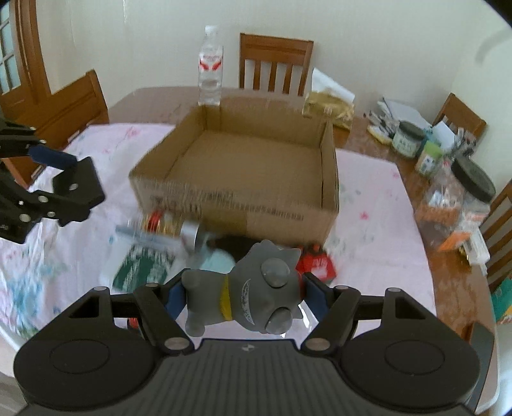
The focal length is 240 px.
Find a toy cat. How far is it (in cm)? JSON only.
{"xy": [252, 288], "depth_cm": 11.0}
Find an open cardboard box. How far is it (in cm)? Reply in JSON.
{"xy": [256, 166], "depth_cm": 38.7}
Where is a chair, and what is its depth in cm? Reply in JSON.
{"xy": [275, 64], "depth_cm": 106.7}
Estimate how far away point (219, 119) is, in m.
0.437
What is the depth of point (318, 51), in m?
1.004
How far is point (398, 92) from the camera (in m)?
1.056
